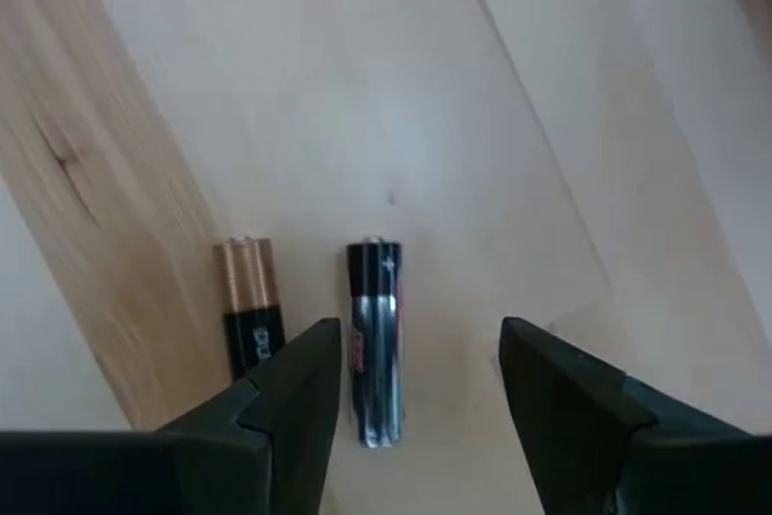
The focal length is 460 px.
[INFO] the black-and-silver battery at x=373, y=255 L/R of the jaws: left
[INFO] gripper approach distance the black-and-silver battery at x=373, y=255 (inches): 0.4
